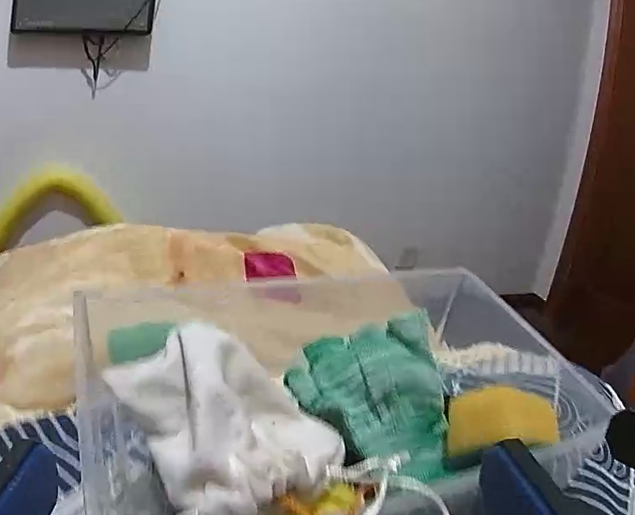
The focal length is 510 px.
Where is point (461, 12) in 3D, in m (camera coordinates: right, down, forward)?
(0.540, -0.908, 1.691)

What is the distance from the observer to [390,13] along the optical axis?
1.587 metres

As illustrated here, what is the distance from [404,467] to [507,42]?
2006 millimetres

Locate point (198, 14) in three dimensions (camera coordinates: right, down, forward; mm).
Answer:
(-330, -715, 1350)

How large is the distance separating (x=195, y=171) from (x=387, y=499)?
1.466 m

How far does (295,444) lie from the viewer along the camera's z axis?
0.188 meters

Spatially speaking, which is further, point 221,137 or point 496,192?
point 496,192

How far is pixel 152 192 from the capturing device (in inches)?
58.95

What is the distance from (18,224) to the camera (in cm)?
133.5

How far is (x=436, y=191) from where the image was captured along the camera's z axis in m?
1.943

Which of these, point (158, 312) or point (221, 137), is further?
point (221, 137)

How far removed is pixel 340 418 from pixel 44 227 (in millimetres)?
1418

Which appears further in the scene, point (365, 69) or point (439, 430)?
point (365, 69)

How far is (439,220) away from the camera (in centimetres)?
200.3

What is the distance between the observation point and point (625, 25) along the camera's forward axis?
182.9cm

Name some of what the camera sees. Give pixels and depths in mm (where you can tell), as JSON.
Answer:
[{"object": "clear plastic bin", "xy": [531, 342]}, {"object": "white cloth", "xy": [229, 419], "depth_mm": 172}, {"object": "beige blanket", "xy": [187, 277]}, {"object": "yellow sponge", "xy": [500, 415], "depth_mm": 200}, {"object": "green knitted cloth", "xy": [370, 386], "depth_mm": 241}]

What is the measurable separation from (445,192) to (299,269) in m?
1.281

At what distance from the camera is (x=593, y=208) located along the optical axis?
208.6cm
